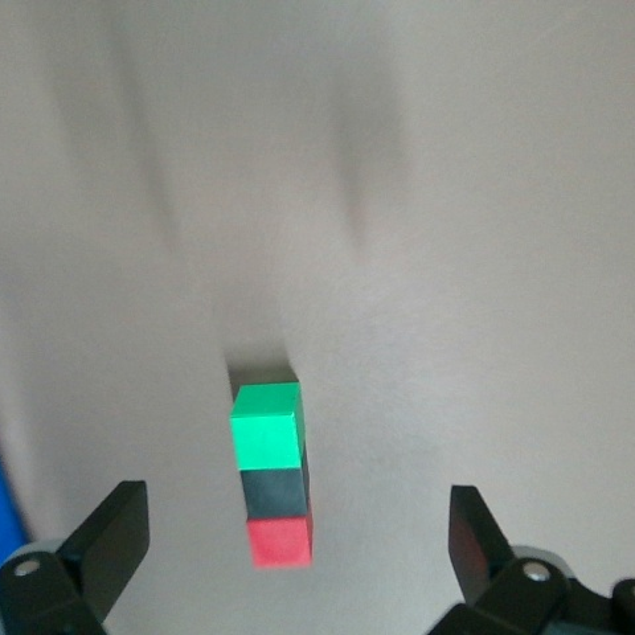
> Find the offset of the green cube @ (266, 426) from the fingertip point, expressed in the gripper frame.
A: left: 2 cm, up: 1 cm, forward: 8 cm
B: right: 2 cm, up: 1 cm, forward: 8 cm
A: left: 2 cm, up: 1 cm, forward: 8 cm
